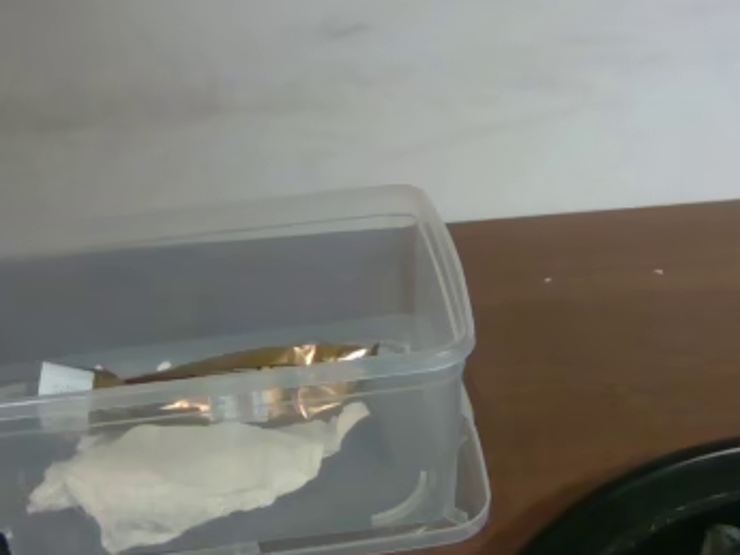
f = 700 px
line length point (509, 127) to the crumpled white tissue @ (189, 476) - 40 centimeters
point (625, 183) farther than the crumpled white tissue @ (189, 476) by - 29 centimeters
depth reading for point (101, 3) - 55 centimeters
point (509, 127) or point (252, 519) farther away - point (509, 127)
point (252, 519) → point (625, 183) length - 44 centimeters
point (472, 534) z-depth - 31 centimeters
